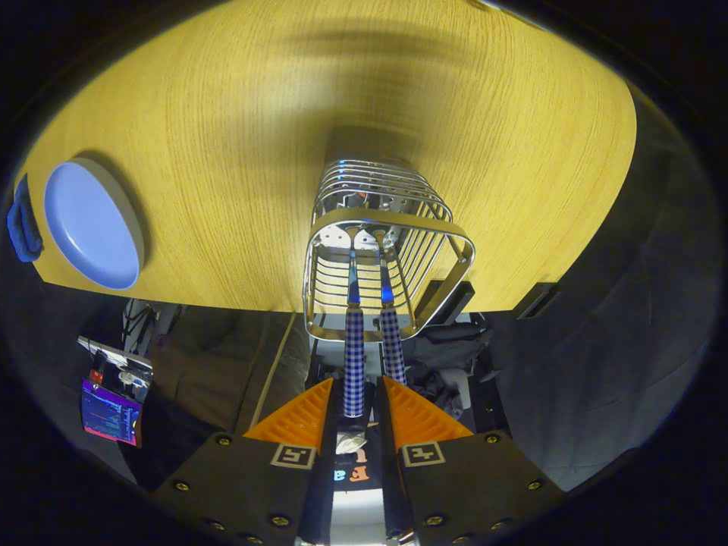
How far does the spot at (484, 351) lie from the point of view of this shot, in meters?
1.086 m.
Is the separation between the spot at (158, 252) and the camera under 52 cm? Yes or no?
Yes.
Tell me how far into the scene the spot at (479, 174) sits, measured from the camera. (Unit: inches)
7.2 in.
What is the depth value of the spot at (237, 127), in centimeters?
13.6 cm.
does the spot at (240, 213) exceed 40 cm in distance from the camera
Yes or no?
No.
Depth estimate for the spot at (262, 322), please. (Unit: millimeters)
506 mm.
